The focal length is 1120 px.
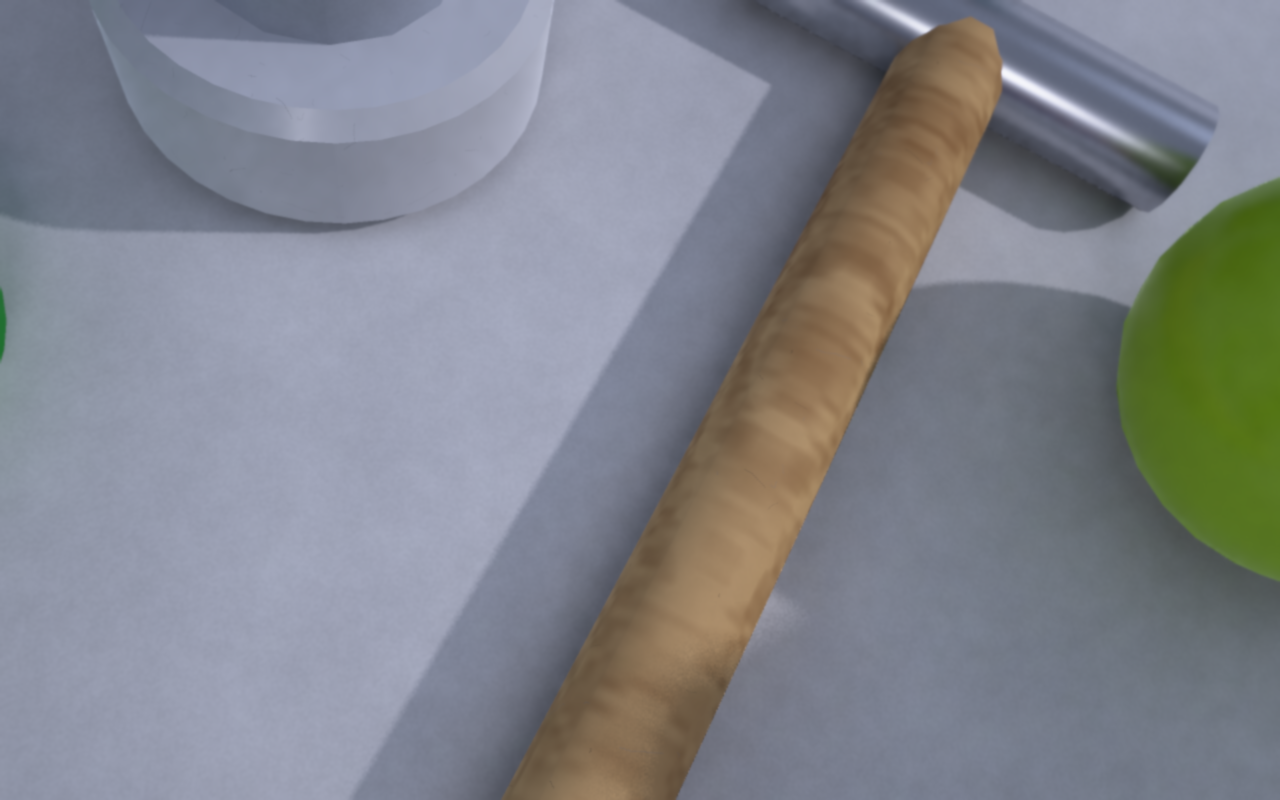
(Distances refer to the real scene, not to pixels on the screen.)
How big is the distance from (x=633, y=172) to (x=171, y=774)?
0.145 m

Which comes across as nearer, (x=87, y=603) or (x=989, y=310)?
(x=87, y=603)

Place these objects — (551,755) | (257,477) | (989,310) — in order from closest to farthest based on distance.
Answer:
1. (551,755)
2. (257,477)
3. (989,310)

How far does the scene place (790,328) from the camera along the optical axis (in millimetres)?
205

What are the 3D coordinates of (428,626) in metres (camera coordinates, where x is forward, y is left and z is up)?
(0.197, 0.037, -0.040)

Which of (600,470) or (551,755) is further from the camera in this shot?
(600,470)

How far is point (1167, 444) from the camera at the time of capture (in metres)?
0.200

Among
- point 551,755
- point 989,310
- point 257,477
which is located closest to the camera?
point 551,755

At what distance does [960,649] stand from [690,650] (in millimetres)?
64

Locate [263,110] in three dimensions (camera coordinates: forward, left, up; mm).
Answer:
(191, 64, 49)

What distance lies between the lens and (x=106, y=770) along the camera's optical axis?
0.588 feet

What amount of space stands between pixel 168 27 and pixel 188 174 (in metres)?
0.032

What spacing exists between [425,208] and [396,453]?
2.00 inches

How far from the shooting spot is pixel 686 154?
0.244 metres

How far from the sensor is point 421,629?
0.644 ft

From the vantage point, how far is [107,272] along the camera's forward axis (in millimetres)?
210

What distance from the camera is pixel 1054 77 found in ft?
0.787

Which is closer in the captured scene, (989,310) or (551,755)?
(551,755)

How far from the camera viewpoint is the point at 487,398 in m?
0.215

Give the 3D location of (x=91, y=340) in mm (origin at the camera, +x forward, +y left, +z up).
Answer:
(205, 101, 11)

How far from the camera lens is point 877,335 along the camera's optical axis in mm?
210

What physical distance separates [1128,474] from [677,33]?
0.139 metres

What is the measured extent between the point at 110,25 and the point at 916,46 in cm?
15.9
